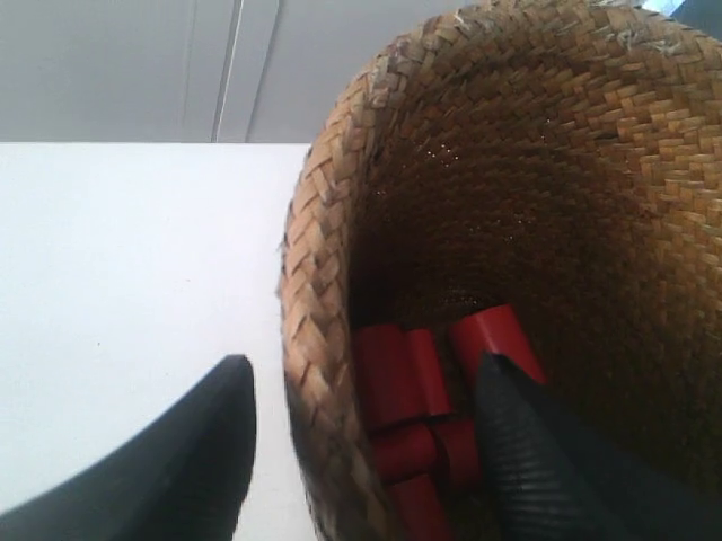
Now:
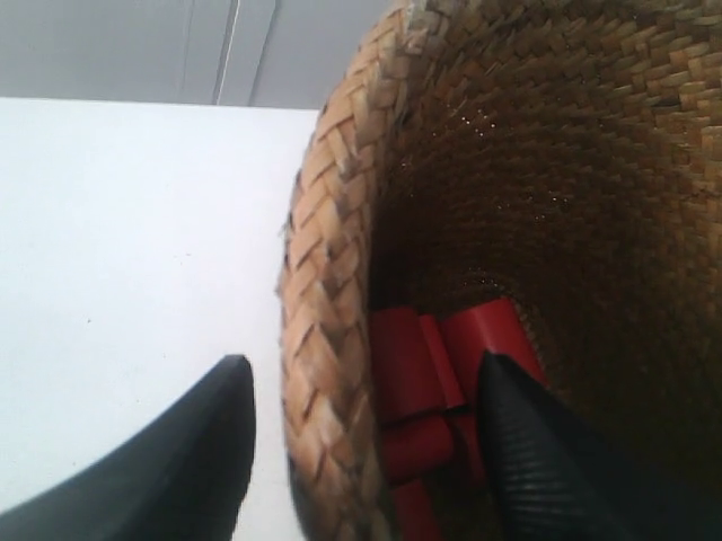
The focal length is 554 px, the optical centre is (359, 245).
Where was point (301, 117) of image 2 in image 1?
[295, 150]
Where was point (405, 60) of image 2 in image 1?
[372, 112]
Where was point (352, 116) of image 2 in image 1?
[330, 158]
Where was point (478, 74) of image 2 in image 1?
[439, 118]
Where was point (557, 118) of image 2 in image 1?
[514, 151]
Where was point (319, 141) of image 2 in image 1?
[306, 178]
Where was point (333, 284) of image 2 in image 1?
[319, 285]
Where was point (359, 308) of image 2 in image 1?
[340, 304]
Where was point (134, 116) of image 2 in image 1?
[137, 155]
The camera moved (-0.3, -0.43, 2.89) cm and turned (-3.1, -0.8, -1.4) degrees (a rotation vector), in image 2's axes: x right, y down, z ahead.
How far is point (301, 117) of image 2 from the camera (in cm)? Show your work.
Same point in image 1: (295, 150)
Lens distortion: small
Corrected for the turn = (295, 150) rotated by (3.1, 0.8, 1.4) degrees = (305, 118)
Shift in x = 305 - 301 = 4 px, too small to triangulate
Depth by eye ≈ 40.9 cm
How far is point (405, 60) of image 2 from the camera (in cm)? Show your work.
Same point in image 1: (372, 112)
Lens distortion: small
Corrected for the turn = (372, 112) rotated by (3.1, 0.8, 1.4) degrees = (384, 80)
Shift in x = 384 - 405 = -21 px
Pixels from centre = 384 - 359 = 25 px
Depth = (focal length × move right - pixels from centre × move ahead) / shift = (554 × (-0.3) - 25 × 2.89) / (-21) = (-166.2 - 72.25) / (-21) = -238.45 / (-21) = 11.4 cm
